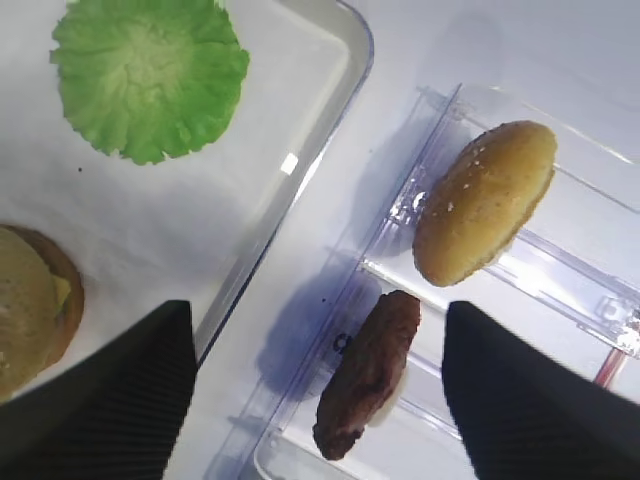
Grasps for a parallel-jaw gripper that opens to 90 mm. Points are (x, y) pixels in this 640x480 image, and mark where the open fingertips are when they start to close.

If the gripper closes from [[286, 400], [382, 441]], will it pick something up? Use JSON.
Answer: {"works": true}

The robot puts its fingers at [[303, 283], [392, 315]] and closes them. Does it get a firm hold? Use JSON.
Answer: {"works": false, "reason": "finger_hits_object"}

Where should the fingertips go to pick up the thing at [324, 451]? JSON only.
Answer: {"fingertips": [[335, 348], [400, 392]]}

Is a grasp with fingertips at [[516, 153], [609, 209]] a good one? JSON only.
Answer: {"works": false, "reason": "finger_hits_object"}

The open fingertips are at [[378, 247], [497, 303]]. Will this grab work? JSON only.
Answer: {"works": false, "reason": "slips"}

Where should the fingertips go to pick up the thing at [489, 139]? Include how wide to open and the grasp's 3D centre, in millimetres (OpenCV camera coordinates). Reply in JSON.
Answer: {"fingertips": [[429, 174], [525, 233]], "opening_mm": 55, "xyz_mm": [76, -10, 239]}

